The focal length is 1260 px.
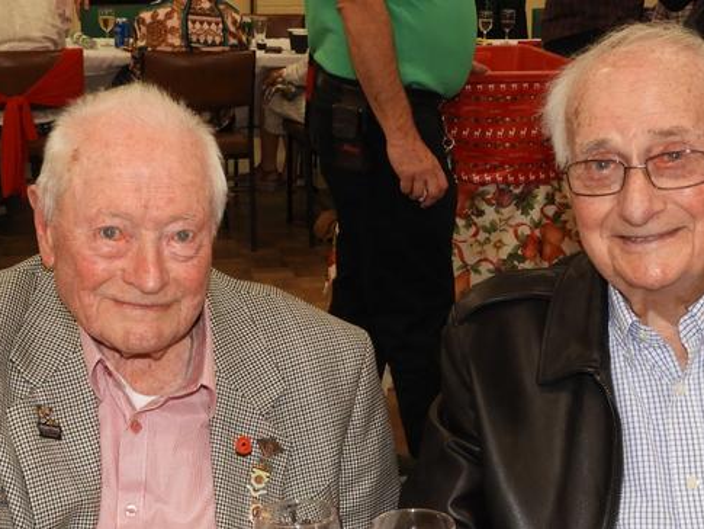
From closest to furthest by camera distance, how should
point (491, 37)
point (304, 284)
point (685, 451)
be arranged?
1. point (685, 451)
2. point (304, 284)
3. point (491, 37)

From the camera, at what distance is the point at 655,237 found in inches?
73.0

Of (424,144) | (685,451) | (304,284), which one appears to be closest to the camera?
(685,451)

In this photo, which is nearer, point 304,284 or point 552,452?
point 552,452

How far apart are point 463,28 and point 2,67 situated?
344 centimetres

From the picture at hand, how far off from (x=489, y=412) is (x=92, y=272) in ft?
2.10

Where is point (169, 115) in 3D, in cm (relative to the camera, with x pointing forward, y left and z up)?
(191, 28, 22)

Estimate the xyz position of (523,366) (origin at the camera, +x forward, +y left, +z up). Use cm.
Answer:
(196, -27, -16)

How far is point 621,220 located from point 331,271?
2.58m

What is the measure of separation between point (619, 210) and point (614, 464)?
377mm

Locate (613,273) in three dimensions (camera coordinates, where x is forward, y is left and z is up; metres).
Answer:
(1.90, -0.40, -0.01)

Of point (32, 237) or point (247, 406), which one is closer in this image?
point (247, 406)

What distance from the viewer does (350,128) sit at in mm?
3296

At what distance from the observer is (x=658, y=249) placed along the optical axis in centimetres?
185

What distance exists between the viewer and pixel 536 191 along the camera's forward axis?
4107 mm

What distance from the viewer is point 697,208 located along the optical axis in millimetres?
1858

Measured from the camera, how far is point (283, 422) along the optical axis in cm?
202

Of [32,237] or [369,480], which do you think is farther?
[32,237]

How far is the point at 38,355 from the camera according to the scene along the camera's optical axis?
1.97 metres

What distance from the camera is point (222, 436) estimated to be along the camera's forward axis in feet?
6.48

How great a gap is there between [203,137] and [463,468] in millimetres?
651

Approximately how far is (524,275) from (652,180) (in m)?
0.30

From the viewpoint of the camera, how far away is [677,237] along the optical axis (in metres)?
1.86
